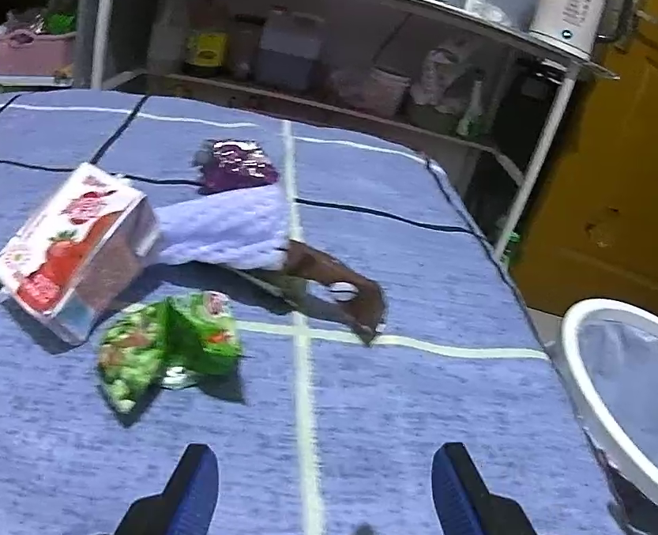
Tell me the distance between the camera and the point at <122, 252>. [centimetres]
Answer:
20.4 cm.
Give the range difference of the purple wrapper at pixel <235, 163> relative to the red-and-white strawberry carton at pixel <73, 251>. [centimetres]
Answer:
14.0 cm.
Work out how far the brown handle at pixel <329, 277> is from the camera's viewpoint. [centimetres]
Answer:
24.4 cm.
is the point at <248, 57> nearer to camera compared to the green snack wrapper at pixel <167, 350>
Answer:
Nope.
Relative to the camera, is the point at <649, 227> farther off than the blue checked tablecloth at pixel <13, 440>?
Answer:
Yep.
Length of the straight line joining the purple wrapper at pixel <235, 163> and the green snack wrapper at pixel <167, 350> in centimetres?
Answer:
18.1 cm.
